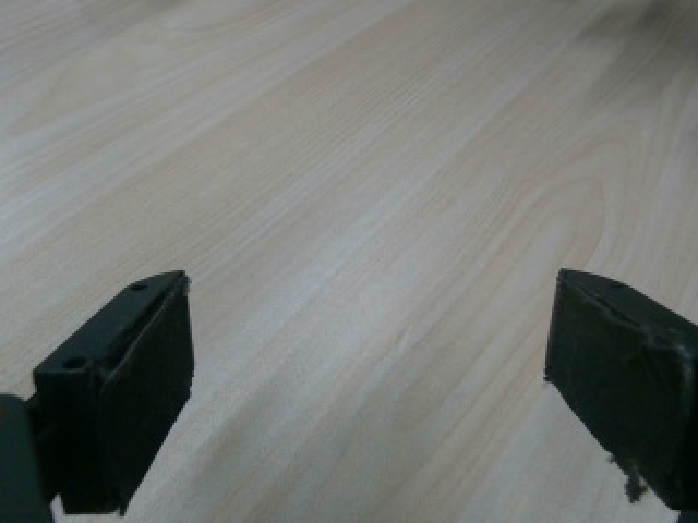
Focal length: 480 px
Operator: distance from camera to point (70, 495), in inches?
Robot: 2.6 in.
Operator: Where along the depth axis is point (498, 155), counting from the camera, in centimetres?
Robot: 18.9 cm or so.
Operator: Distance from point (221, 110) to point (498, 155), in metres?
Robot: They're about 0.113 m apart.
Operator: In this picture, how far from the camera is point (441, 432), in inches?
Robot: It's 4.9 in away.
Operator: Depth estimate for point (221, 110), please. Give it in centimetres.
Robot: Looks like 19.1 cm.
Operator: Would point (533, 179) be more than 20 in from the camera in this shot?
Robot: no
